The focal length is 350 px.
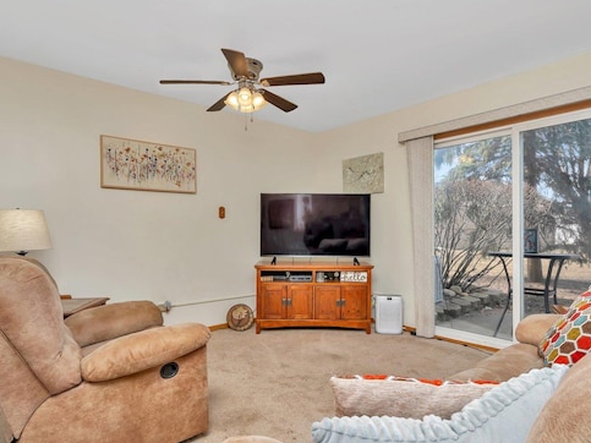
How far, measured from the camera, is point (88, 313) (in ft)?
7.04

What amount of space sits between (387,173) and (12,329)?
3.57 metres

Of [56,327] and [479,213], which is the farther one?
[479,213]

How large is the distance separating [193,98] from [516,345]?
3.47m

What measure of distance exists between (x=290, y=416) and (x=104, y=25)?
2751 millimetres

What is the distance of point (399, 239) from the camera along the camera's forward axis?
12.8 ft

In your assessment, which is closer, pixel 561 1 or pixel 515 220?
pixel 561 1

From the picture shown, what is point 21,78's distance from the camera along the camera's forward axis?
2.86 m

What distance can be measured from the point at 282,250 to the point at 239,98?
2.00m

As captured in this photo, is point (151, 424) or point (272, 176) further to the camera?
point (272, 176)

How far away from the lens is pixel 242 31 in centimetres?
238

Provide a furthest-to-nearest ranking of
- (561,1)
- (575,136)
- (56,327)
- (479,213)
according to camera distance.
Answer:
(479,213) > (575,136) > (561,1) > (56,327)

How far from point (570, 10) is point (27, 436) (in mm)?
3555

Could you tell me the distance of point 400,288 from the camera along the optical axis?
3.86 m

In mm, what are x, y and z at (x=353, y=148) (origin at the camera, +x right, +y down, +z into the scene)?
(732, -915, 4380)

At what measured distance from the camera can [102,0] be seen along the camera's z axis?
210 centimetres

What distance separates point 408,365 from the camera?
280cm

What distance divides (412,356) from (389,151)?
2.23 meters

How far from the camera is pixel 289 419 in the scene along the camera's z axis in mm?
1974

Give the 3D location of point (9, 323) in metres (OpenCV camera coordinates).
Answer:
(-1.03, 0.37, 1.27)

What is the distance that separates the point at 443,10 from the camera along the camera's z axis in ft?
7.05

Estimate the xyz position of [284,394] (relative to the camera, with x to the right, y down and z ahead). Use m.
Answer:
(-0.07, 1.15, 2.28)

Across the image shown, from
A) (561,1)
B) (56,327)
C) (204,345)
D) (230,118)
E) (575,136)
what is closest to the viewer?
(56,327)
